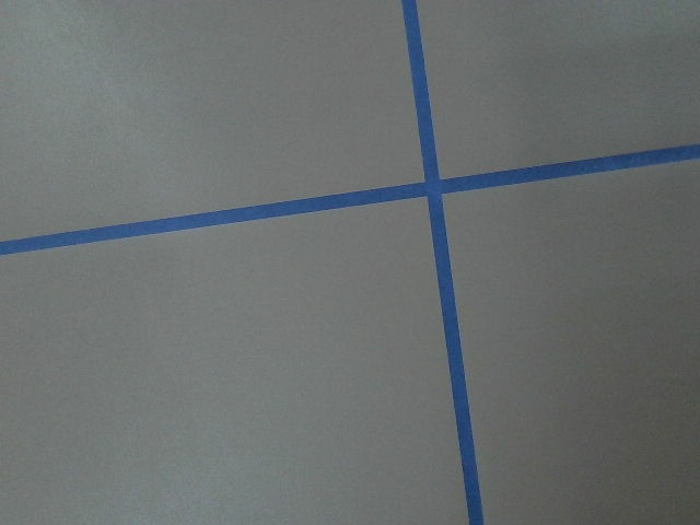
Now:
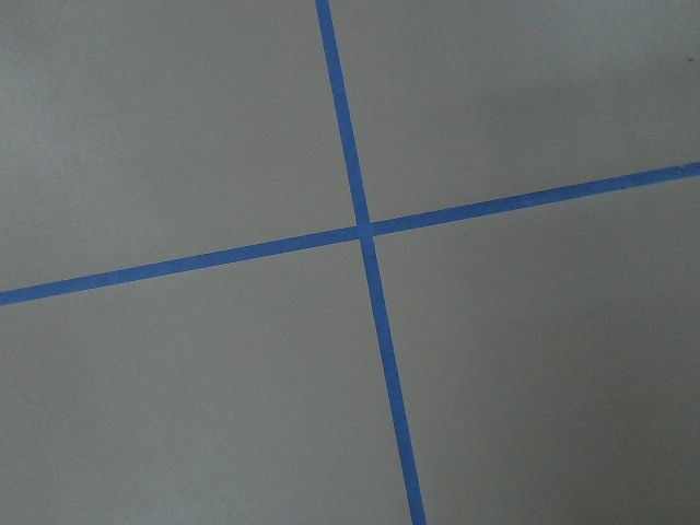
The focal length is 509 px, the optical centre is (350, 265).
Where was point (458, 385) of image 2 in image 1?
[522, 355]
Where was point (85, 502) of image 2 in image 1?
[138, 445]
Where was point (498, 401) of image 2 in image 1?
[563, 375]
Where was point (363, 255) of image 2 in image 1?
[430, 213]
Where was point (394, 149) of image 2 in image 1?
[470, 101]
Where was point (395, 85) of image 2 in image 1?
[475, 32]
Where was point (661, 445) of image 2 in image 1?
out of view
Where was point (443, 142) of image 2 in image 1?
[524, 96]
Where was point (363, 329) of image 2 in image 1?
[425, 291]
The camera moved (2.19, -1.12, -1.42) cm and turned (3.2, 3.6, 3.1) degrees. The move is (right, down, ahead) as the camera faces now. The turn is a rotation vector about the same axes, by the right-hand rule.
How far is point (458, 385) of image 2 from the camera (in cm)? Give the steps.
In image 1: (522, 355)
Lens distortion: small
Corrected for the turn = (522, 355) rotated by (-3.2, -3.6, -3.1) degrees = (494, 374)
Parallax in x = 494 - 458 = 36 px
Pixels from centre = 494 - 350 = 144 px
Depth = (focal length × move right - pixels from centre × move ahead) / parallax = (509 × 2.19 - 144 × (-1.42)) / 36 = (1114.71 - (-204.48)) / 36 = 1319.19 / 36 = 36.6 cm
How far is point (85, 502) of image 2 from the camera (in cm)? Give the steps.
In image 1: (138, 445)
Lens distortion: small
Corrected for the turn = (138, 445) rotated by (-3.2, -3.6, -3.1) degrees = (106, 496)
Parallax in x = 106 - 85 = 21 px
Pixels from centre = 106 - 350 = -244 px
Depth = (focal length × move right - pixels from centre × move ahead) / parallax = (509 × 2.19 - (-244) × (-1.42)) / 21 = (1114.71 - 346.48) / 21 = 768.23 / 21 = 36.6 cm
